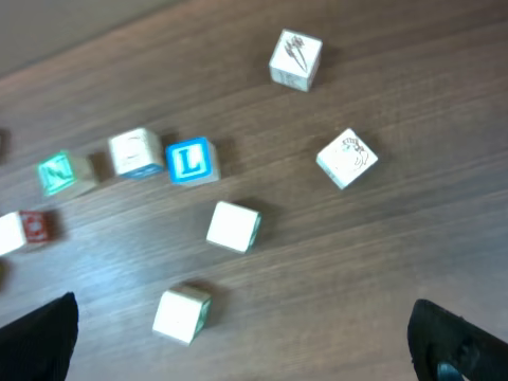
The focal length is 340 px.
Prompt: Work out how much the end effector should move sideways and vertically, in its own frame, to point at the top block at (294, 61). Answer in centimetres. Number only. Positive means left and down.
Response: [-3.7, -5.2]

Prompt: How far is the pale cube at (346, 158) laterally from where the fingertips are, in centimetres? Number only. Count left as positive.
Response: -7.2

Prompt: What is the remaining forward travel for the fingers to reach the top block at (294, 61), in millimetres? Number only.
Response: 202

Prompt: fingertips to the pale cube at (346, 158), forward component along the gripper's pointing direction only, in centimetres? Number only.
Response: 16.0

